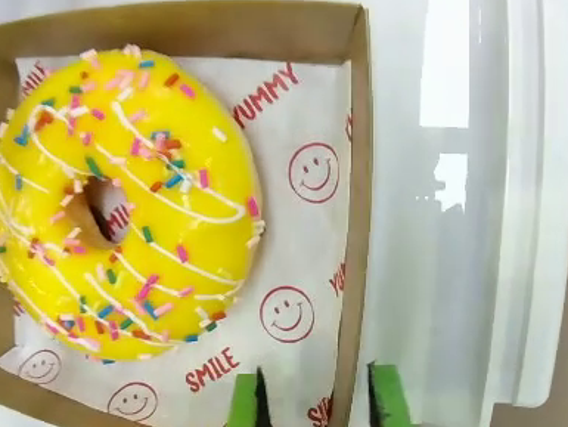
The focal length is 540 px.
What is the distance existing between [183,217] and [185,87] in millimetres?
35

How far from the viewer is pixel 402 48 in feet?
0.488

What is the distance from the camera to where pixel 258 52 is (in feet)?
0.505

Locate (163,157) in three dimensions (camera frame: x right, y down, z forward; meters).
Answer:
(-0.031, -0.014, 0.134)

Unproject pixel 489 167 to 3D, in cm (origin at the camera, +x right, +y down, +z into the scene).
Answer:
(5.7, -1.3, 14.1)

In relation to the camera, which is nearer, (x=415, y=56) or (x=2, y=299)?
(x=415, y=56)

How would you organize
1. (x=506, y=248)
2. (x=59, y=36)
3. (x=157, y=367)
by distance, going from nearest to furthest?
(x=506, y=248) < (x=59, y=36) < (x=157, y=367)

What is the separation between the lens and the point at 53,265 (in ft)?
0.482

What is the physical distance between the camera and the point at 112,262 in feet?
0.471

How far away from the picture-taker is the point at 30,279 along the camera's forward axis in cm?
14.8

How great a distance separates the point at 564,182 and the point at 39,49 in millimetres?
168

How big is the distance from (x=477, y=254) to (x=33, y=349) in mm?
165

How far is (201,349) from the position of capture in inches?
6.89

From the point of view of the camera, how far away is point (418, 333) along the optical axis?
159 mm

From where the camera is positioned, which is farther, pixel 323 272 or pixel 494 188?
pixel 323 272

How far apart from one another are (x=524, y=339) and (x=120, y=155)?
0.119 metres

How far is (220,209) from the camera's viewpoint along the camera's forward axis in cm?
13.6

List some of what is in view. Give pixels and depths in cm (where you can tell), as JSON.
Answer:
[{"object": "cardboard tray", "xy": [359, 173], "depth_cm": 14.5}, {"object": "yellow sprinkled donut", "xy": [120, 225]}]
